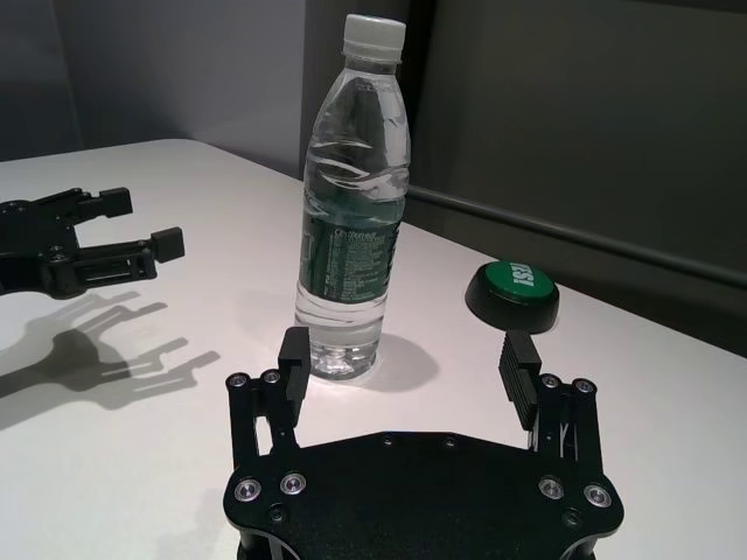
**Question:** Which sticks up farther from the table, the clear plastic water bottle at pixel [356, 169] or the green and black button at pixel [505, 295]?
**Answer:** The clear plastic water bottle

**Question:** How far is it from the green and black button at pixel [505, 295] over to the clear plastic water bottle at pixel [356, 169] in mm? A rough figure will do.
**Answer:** 200 mm

